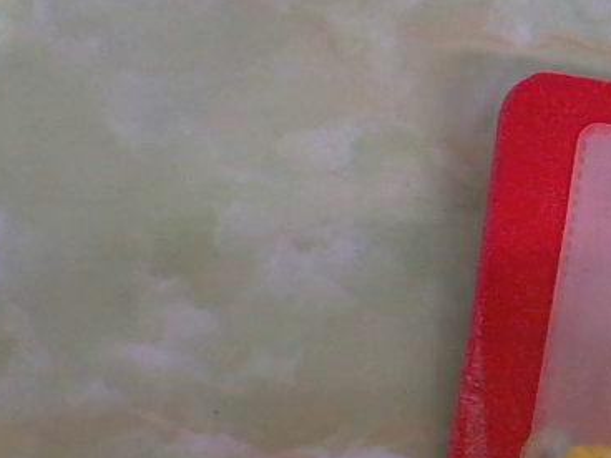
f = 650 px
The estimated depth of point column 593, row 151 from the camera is 10.2 cm.
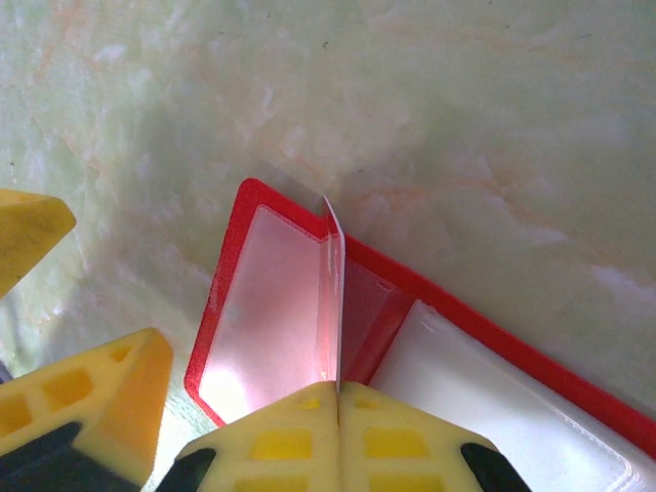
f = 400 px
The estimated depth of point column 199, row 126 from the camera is 16.8 cm.
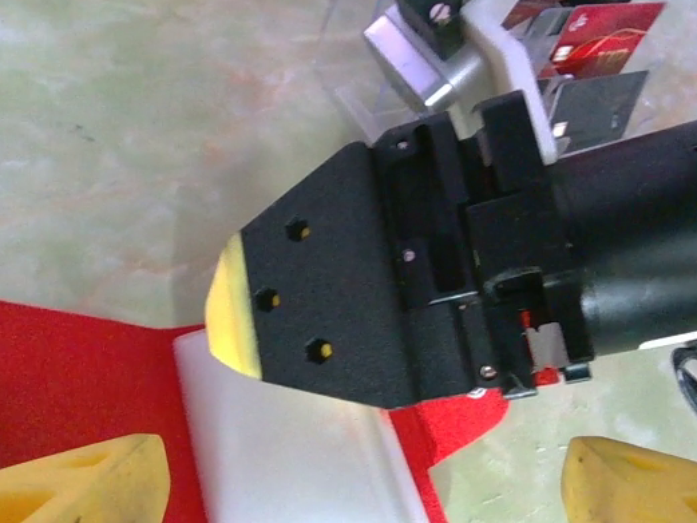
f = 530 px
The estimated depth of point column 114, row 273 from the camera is 20.5 cm.
